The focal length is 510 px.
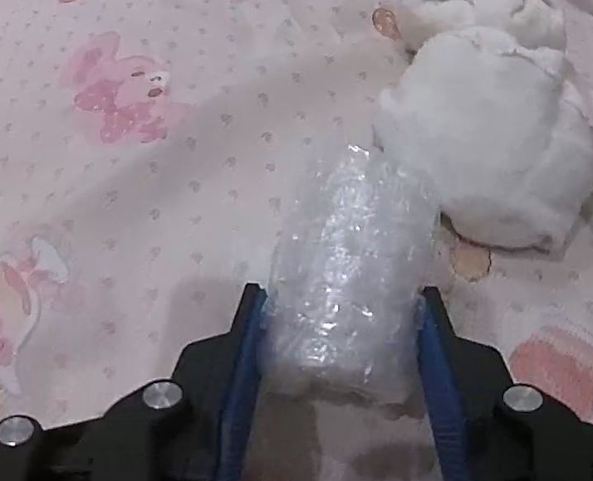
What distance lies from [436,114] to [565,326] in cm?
7.4

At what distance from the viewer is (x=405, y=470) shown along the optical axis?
0.369ft

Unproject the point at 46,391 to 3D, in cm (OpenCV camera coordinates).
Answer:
(-6.6, 4.1, 11.9)

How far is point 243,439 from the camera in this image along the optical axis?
89 mm

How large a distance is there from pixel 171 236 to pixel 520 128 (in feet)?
0.344

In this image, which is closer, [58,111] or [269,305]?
[269,305]

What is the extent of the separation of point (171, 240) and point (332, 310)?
61 mm

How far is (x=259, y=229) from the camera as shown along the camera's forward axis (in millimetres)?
150

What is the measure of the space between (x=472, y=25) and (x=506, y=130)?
5.0 cm

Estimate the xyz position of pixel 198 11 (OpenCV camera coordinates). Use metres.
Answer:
(-0.046, -0.103, 0.214)

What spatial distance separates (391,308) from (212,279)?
2.12 inches

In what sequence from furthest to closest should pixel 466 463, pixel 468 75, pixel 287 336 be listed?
pixel 468 75 → pixel 287 336 → pixel 466 463

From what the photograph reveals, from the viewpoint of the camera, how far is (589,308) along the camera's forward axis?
0.137 metres

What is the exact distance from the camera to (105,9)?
0.215 m

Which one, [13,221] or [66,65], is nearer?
[13,221]

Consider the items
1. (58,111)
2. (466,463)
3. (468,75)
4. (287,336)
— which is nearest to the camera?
(466,463)

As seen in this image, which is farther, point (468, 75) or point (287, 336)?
point (468, 75)

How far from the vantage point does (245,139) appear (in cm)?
16.9

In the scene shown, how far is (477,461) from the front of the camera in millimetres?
71

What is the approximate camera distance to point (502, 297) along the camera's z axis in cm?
14.0

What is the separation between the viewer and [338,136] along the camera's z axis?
172mm

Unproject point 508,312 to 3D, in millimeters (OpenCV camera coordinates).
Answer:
(60, 22, 137)

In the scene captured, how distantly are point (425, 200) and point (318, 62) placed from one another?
0.091 metres
